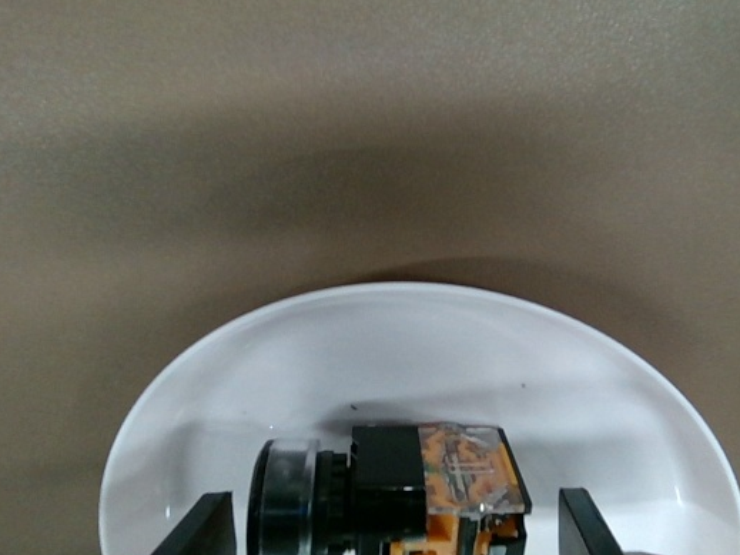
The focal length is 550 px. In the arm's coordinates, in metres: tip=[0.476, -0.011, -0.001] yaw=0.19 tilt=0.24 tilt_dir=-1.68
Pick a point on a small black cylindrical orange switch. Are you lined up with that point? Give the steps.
Small black cylindrical orange switch: at (395, 507)
Spot straight below the gripper: (396, 499)
Gap right in the picture: about 0.004 m
Gap up in the picture: about 0.021 m
Picture right, in the arm's axes = (cos(yaw), sin(yaw)) = (cos(0.19), sin(0.19)) = (0.982, 0.189)
Picture up, in the arm's axes = (-sin(yaw), cos(yaw)) = (-0.189, 0.982)
Move = gap right * picture right + gap up * picture up = 0.004 * (0.982, 0.189) + 0.021 * (-0.189, 0.982) = (0.000, 0.021) m
Goal = tip + move = (0.476, -0.011) + (0.000, 0.021) = (0.476, 0.010) m
Length of the move = sqrt(0.000^2 + 0.021^2) = 0.021 m
Lined up (within 0.02 m)? 0.021 >= 0.02, so no
